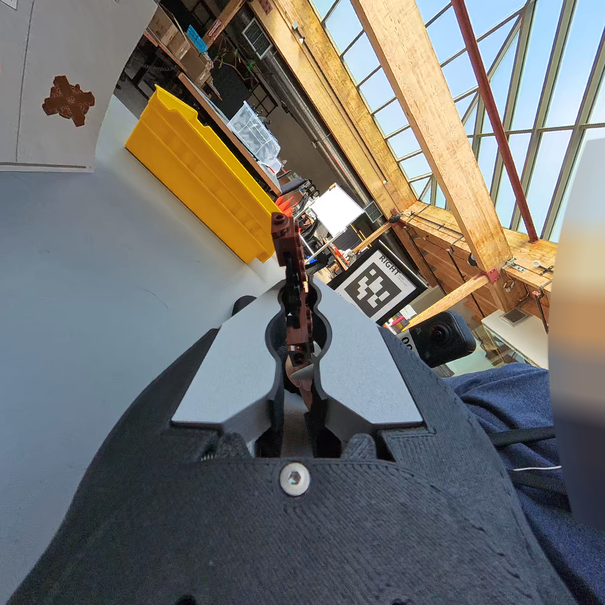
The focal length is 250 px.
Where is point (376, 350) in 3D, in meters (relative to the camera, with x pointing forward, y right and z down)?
(0.085, 0.025, 0.016)

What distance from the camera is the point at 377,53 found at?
136.25 inches

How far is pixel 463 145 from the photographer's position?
158.94 inches

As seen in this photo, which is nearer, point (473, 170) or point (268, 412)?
point (268, 412)

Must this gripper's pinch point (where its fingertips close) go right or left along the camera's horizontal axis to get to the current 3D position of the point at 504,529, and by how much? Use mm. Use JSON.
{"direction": "right", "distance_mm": 38}

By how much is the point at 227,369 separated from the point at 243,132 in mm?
2055

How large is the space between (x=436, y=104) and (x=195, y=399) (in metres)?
5.086

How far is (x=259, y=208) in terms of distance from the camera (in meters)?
0.450

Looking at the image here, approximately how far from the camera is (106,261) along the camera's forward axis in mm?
224

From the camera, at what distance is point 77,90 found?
0.739ft

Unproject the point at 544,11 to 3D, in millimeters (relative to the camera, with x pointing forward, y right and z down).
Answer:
(4193, 3990, -4801)

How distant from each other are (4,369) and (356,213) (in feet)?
13.431

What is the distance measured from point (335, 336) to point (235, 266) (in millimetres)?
394

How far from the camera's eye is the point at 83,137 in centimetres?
25.8

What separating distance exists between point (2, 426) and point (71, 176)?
252mm

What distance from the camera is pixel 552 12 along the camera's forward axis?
4106mm

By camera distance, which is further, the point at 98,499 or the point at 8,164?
the point at 8,164

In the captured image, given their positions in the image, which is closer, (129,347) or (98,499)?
(98,499)

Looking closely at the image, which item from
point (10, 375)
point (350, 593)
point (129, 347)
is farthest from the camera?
point (129, 347)

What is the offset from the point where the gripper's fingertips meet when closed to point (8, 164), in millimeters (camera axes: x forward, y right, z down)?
(47, -230, -94)

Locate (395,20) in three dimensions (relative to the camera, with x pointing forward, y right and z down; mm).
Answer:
(3209, 1181, -3567)

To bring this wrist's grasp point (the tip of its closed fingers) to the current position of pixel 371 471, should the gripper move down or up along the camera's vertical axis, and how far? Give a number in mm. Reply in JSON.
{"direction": "down", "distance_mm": 48}

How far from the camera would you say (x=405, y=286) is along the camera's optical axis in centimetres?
88.4

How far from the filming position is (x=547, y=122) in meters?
4.697

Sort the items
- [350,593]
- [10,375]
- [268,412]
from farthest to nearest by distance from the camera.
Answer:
1. [10,375]
2. [268,412]
3. [350,593]

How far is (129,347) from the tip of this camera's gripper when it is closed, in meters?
0.142

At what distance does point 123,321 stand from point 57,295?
0.140 ft
